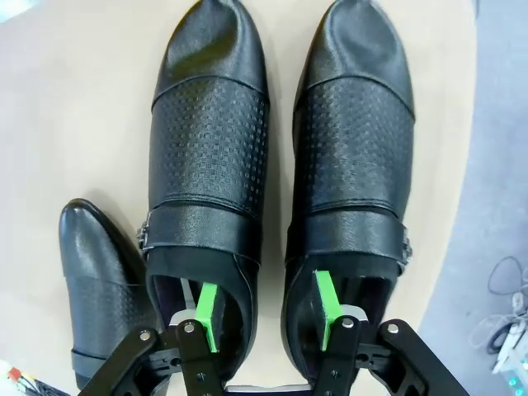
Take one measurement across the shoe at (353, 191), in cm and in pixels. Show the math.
True size ≈ 7.1 cm
Endpoints: (293, 188), (408, 195)
Size in the image = √((408 − 293)² + (195 − 188)²) = 115 px
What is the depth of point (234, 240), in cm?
16.1
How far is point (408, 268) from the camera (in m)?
0.25
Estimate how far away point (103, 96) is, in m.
0.21
